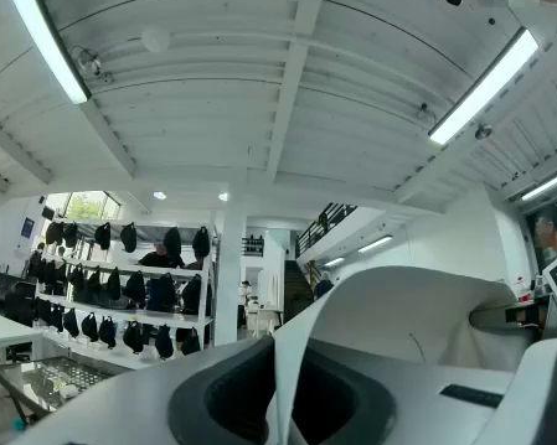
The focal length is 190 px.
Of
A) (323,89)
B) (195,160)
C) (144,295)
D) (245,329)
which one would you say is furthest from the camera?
(245,329)

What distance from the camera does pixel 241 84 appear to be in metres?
1.411

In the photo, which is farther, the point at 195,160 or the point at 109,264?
the point at 195,160

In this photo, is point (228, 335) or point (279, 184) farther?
point (279, 184)

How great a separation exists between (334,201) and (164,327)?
2553 millimetres

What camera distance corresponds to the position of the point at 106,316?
3.542 ft

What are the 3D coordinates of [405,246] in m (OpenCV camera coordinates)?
(2.903, 0.474, 3.848)

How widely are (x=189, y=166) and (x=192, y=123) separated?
715 millimetres

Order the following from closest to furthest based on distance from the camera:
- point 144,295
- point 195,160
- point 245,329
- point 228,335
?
point 144,295
point 228,335
point 195,160
point 245,329

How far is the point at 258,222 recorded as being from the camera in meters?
7.970

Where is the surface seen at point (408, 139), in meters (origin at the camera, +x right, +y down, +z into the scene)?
(1.436, -0.955, 1.813)

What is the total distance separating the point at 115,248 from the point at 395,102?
24.386 ft

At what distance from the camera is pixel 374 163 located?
7.347 ft

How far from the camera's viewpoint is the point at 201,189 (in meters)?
2.375

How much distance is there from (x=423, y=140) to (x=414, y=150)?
172 mm

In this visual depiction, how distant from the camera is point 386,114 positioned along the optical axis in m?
1.581

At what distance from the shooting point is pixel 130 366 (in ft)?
3.187

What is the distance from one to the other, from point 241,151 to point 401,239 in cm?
397.9

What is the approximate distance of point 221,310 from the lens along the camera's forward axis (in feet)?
5.656

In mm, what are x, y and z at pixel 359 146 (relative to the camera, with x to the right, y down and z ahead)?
(912, -874, 2022)

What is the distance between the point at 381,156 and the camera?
212.1 centimetres

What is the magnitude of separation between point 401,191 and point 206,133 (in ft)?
9.129

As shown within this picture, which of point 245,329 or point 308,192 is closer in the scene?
point 308,192
